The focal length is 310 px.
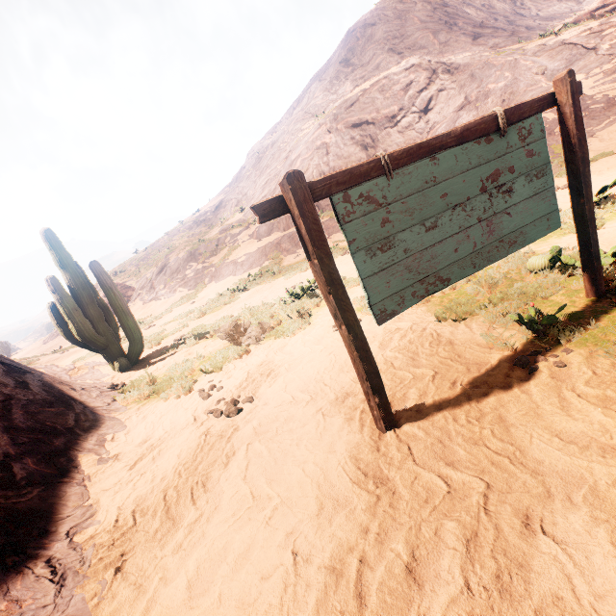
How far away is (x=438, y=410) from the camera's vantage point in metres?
2.74

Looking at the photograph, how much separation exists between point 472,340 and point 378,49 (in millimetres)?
40746

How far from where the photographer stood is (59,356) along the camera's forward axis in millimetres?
18031

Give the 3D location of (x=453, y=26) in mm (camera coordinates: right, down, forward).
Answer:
(15024, -29007, 31734)

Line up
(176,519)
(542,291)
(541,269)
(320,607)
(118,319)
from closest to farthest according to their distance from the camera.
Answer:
(320,607)
(176,519)
(542,291)
(541,269)
(118,319)

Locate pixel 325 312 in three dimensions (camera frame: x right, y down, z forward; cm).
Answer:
(39, 10, 679)

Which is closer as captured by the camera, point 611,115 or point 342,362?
point 342,362

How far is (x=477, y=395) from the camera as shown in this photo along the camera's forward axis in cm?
273

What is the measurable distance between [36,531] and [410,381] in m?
3.73

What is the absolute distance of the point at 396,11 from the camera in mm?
35594

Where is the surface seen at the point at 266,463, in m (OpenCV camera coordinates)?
(-0.37, 1.37, 2.72)

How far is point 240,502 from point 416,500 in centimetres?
132

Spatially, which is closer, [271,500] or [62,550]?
[271,500]

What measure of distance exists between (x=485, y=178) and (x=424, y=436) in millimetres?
2355

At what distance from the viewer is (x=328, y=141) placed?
24.9 m

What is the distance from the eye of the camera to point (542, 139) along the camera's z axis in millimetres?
2975

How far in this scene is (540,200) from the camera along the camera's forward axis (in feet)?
10.1

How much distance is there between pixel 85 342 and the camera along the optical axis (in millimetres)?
7699

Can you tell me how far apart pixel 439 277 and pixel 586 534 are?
74.9 inches

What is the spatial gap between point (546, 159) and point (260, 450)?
3.97 m

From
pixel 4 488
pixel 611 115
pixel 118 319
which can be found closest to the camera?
pixel 4 488

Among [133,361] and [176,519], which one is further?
[133,361]

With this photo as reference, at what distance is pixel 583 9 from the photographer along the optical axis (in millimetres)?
44812
